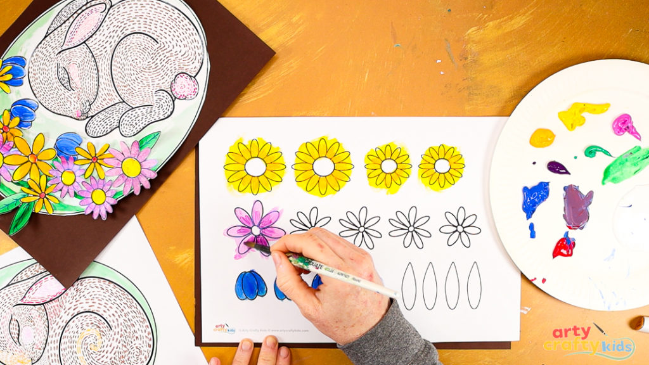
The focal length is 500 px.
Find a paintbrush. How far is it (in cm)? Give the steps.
Pixel: (327, 270)
Endpoints: (245, 242), (398, 295)
Size in the image = sqrt((398 - 245)^2 + (295 - 242)^2) = 162 px
Physical size: about 12.9 cm
Distance = focal length * physical size / size in the image = 500 * 12.9 / 162 = 39.8 cm
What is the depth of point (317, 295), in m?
0.432
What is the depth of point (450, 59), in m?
0.494
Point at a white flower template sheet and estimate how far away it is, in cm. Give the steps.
Pixel: (360, 210)
Endpoints: (201, 208), (495, 234)
Size in the image = sqrt((495 - 201)^2 + (234 - 208)^2) = 295 px
Physical size: about 29.5 cm
Distance = focal length * physical size / size in the image = 500 * 29.5 / 295 = 50.0 cm
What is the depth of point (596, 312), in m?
0.507
